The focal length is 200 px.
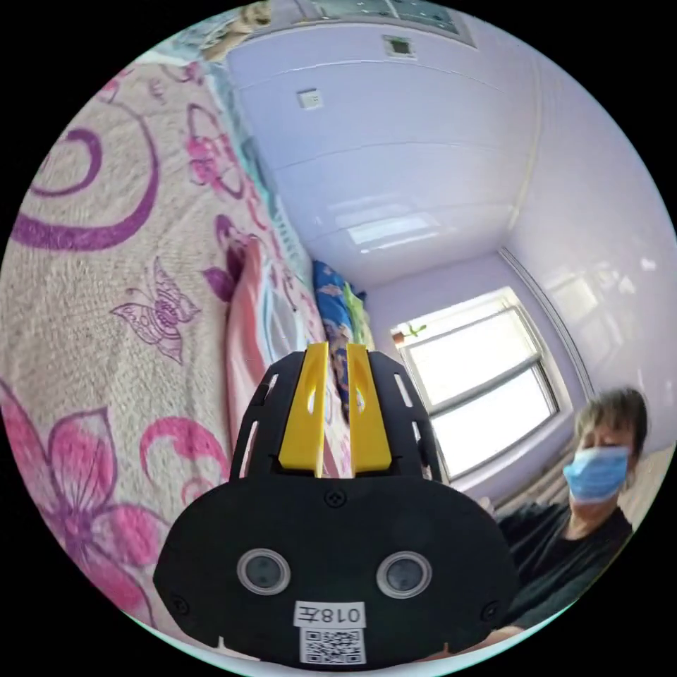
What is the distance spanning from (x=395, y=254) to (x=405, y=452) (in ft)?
5.885

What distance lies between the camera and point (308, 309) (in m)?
0.853

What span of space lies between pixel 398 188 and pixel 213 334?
1448 mm

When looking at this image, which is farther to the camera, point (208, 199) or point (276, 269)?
point (276, 269)

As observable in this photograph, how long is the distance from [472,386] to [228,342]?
5.999 ft

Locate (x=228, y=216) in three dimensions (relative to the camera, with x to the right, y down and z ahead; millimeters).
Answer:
(-213, -237, 285)

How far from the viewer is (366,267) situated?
1.659 meters

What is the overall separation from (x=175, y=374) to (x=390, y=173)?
1.459m

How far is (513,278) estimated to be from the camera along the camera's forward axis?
5.523 feet

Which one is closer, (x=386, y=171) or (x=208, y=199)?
(x=208, y=199)

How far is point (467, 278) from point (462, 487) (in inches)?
77.02

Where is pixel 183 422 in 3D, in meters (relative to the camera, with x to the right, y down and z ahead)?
(-0.128, 0.063, 0.120)

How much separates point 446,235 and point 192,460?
6.697ft

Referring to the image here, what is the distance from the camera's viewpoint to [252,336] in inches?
9.90

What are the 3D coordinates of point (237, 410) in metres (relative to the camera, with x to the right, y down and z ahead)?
(-0.111, 0.070, 0.184)

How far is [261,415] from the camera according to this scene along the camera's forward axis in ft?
0.253

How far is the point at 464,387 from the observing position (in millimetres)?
1498

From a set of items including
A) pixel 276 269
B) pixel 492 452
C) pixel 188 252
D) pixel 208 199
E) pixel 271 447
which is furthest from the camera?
pixel 492 452

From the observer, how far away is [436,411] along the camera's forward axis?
58.77 inches

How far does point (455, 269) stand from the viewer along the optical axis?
1831mm

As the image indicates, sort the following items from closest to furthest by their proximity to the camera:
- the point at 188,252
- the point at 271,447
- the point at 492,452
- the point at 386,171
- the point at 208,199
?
1. the point at 271,447
2. the point at 188,252
3. the point at 208,199
4. the point at 386,171
5. the point at 492,452

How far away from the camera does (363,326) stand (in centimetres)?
132.1
